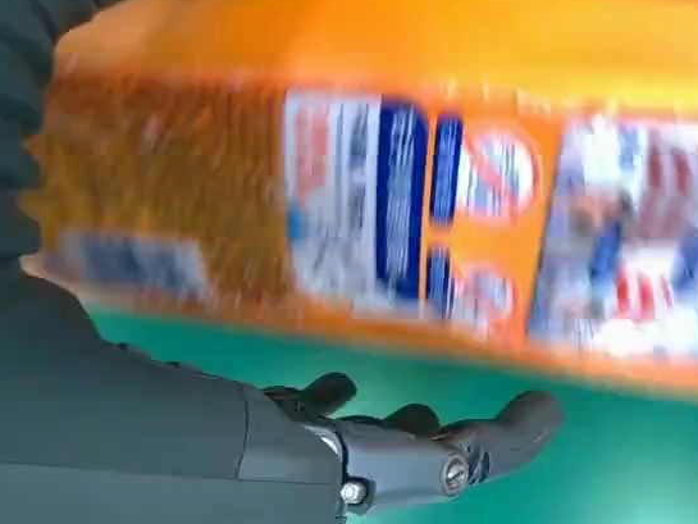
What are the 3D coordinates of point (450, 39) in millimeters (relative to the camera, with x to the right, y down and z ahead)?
(19, -41, 102)

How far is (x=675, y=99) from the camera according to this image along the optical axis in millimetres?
92

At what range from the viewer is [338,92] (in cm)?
10.8

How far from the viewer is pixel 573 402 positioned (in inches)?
8.05

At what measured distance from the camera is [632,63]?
0.09m

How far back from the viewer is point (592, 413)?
0.670 ft

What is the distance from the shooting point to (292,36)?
109mm

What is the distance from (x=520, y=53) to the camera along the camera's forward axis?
0.10 metres

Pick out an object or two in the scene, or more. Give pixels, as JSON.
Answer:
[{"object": "bottle", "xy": [542, 215]}]

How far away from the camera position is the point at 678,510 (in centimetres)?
21.7

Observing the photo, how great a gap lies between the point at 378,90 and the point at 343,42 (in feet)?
0.04

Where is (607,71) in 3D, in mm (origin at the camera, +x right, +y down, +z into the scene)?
(46, -34, 95)
